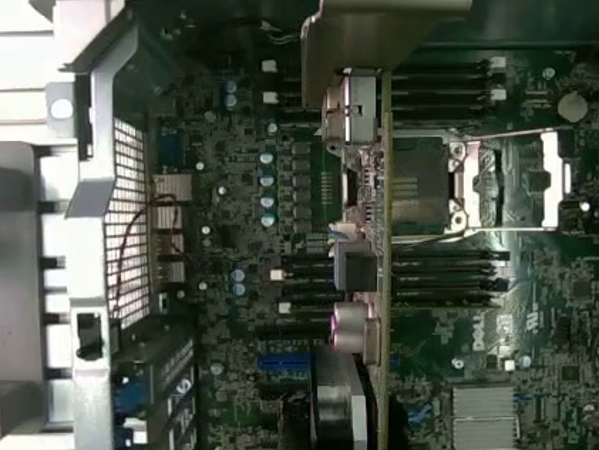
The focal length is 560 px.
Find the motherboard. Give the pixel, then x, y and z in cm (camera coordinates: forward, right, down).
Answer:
(502, 329), at (37.4, 13.9, 7.1)

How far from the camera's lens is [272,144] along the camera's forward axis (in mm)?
377

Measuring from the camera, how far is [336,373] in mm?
131

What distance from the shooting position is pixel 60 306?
0.402 metres

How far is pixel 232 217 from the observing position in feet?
1.243

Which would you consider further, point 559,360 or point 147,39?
point 559,360

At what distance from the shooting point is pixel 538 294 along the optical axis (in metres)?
0.373

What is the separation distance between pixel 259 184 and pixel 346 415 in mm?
270

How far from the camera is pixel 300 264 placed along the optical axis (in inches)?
14.78

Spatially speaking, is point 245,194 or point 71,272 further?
point 245,194

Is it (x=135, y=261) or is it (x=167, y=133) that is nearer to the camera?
(x=135, y=261)

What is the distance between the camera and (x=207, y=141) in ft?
1.245

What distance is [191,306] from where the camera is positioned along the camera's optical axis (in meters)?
0.378

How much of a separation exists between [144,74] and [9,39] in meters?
0.178

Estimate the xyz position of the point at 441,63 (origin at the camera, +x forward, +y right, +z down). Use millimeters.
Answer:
(372, 94, -107)

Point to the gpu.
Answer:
(363,258)

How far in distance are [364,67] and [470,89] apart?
27.3 centimetres

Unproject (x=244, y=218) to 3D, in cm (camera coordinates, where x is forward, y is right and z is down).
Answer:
(37.9, -3.7, -0.4)

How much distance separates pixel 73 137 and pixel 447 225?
23.7cm
